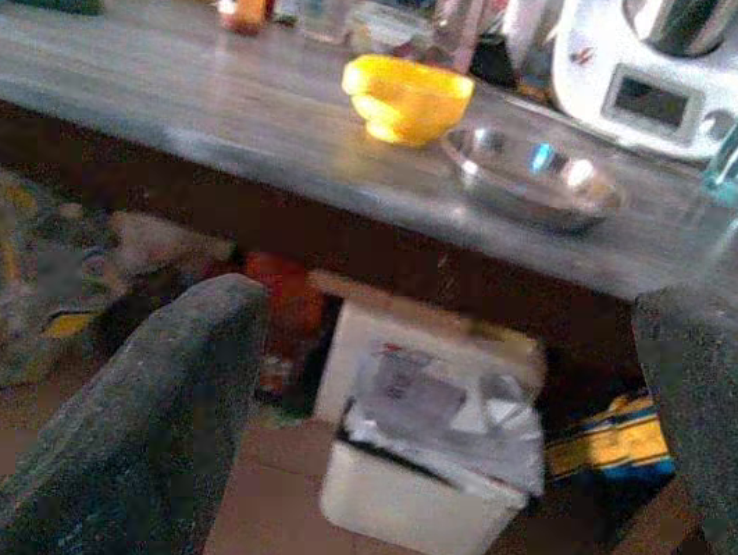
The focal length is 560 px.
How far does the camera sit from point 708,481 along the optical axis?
8.0 cm

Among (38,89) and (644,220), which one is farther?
(644,220)

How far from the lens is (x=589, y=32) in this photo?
0.76m

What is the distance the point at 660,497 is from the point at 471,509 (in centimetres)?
34.7

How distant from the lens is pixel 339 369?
3.521ft

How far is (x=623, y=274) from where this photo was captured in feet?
1.32

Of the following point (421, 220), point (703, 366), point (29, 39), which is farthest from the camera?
point (29, 39)

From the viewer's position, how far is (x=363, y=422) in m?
0.86

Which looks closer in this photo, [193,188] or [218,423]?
[218,423]

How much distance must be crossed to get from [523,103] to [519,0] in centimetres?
20.5

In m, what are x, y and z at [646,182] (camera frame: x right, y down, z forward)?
(0.322, -0.110, 0.635)

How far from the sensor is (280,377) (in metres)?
1.16

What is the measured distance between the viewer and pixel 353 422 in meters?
0.85

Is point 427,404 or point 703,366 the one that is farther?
point 427,404

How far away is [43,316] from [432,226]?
2.764ft

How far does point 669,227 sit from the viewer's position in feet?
1.68

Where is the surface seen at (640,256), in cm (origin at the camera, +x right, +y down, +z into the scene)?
(21.3, -1.7, 43.2)

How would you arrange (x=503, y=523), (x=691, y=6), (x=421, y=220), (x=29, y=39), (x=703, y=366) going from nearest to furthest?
1. (x=703, y=366)
2. (x=421, y=220)
3. (x=29, y=39)
4. (x=691, y=6)
5. (x=503, y=523)

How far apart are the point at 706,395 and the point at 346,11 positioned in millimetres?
833

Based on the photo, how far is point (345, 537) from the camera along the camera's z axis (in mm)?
981

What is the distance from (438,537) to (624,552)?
0.38m

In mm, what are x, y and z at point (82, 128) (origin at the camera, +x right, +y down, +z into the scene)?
(-204, -106, 407)

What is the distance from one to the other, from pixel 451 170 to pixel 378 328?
22.27 inches
